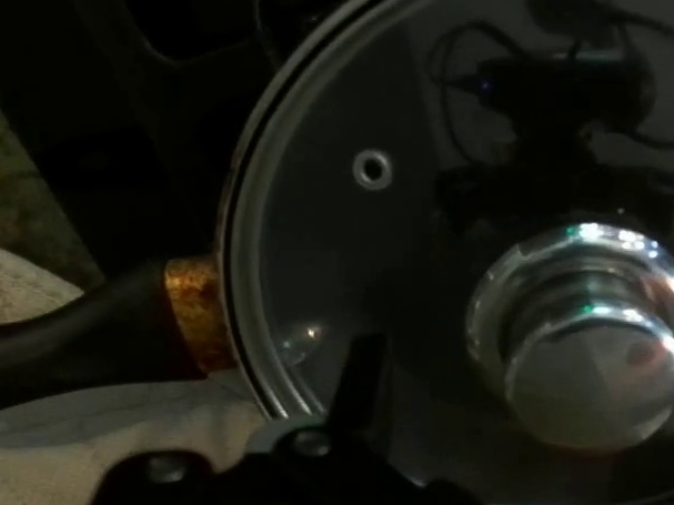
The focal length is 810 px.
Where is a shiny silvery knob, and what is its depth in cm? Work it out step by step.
Position in the image: (583, 301)
Endpoints: (559, 445), (597, 224)
Apparent span = √((597 - 559)² + (445 - 224)²) = 224 px
Physical span ≈ 5.7 cm
Depth = focal length · physical span / apparent span = 810 · 5.7 / 224 = 20.6 cm
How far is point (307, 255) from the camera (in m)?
0.23
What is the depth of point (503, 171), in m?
0.21
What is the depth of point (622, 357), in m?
0.19
